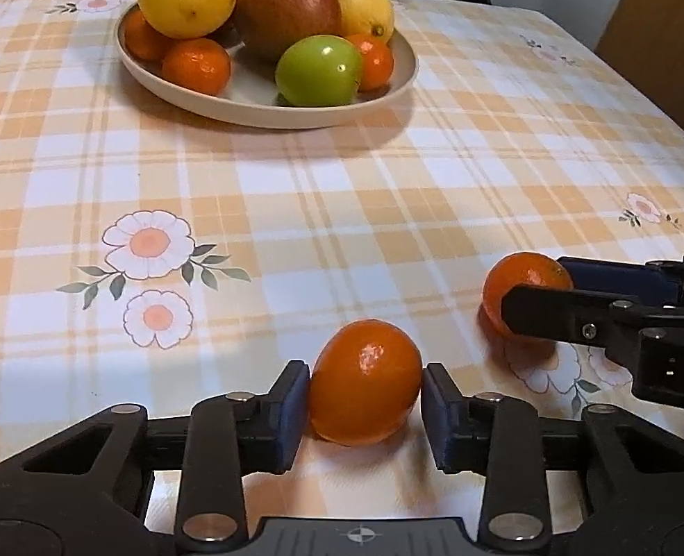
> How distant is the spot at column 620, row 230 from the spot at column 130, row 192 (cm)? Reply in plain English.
Measured point to point, the spot at column 130, row 192 and the spot at column 620, row 230 are 28 cm apart.
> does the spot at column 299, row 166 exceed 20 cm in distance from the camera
yep
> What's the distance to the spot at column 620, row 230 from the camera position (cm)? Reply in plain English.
The spot at column 620, row 230 appears at a camera distance of 29 cm.
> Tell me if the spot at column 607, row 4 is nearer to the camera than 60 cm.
nope
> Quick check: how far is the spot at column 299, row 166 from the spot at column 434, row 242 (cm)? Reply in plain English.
The straight-line distance between the spot at column 299, row 166 and the spot at column 434, row 242 is 8 cm.
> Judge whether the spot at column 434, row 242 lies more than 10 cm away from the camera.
yep
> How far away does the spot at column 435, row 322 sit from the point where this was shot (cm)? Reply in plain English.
The distance between the lens and the spot at column 435, row 322 is 22 cm.
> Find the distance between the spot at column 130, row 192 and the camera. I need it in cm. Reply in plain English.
Along the camera's viewing axis, the spot at column 130, row 192 is 23 cm out.
